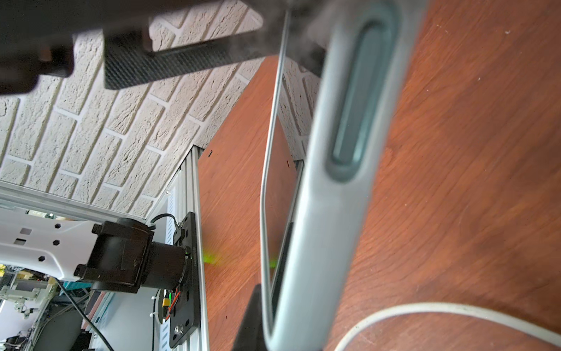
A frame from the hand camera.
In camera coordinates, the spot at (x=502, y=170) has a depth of 15.0 centimetres.
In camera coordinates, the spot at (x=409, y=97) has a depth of 21.2 centimetres.
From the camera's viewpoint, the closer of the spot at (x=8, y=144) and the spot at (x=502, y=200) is the spot at (x=502, y=200).
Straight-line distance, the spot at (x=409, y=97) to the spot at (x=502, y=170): 9.2 centimetres.
